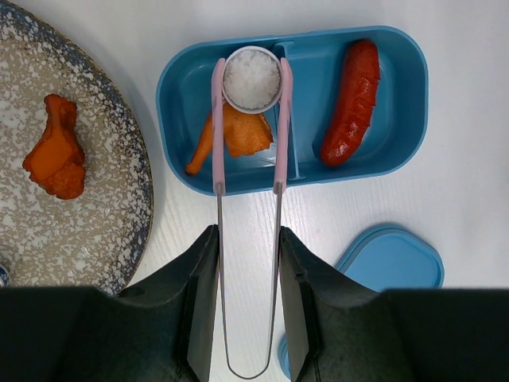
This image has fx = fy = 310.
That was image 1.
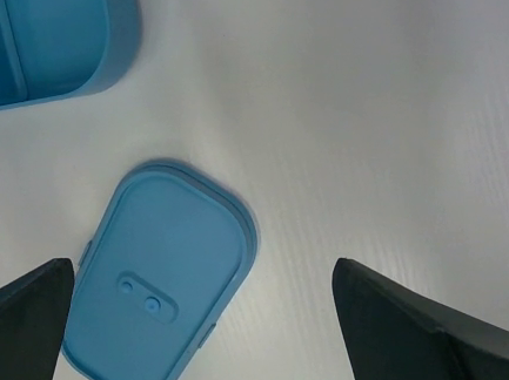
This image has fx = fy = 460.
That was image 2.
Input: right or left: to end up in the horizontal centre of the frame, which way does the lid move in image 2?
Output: right
